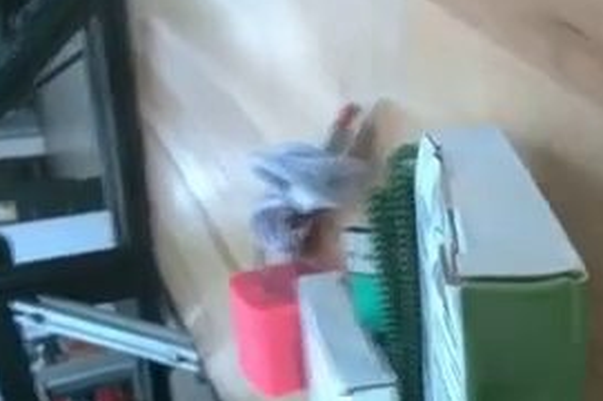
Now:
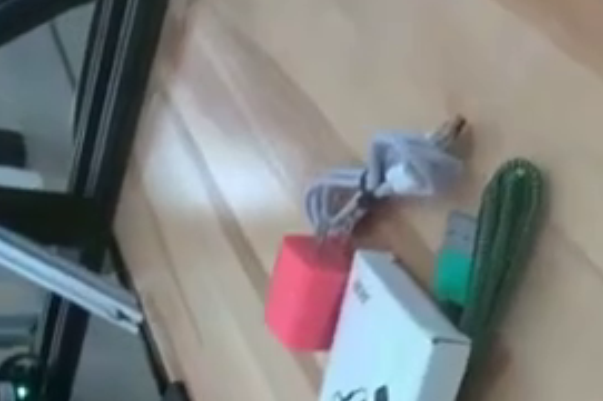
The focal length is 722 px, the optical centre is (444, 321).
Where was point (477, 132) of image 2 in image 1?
[373, 117]
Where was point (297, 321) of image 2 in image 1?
[264, 366]
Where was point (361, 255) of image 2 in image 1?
[304, 282]
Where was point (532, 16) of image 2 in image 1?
out of view
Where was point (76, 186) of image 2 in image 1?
[118, 239]
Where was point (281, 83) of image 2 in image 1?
[221, 100]
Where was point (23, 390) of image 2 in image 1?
out of view
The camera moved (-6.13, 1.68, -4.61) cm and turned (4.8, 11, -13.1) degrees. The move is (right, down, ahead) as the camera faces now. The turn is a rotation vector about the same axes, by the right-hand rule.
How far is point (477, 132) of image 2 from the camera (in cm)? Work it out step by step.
Same point in image 1: (373, 117)
Lens distortion: small
With the camera's turn undone = (373, 117) rotated by (-4.8, -11, 13.1) degrees = (275, 149)
Parallax in x = 275 − 477 = -202 px
Pixels from centre = 275 − 444 = -169 px
Depth = (focal length × move right − pixels from centre × move ahead) / parallax = (722 × (-6.13) − (-169) × (-4.61)) / (-202) = (-4425.86 − 779.09) / (-202) = -5204.95 / (-202) = 25.8 cm
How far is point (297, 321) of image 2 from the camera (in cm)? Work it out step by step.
Same point in image 1: (264, 366)
Lens distortion: small
With the camera's turn undone = (264, 366) rotated by (-4.8, -11, 13.1) degrees = (93, 370)
Parallax in x = 93 − 297 = -204 px
Pixels from centre = 93 − 444 = -351 px
Depth = (focal length × move right − pixels from centre × move ahead) / parallax = (722 × (-6.13) − (-351) × (-4.61)) / (-204) = (-4425.86 − 1618.11) / (-204) = -6043.97 / (-204) = 29.6 cm
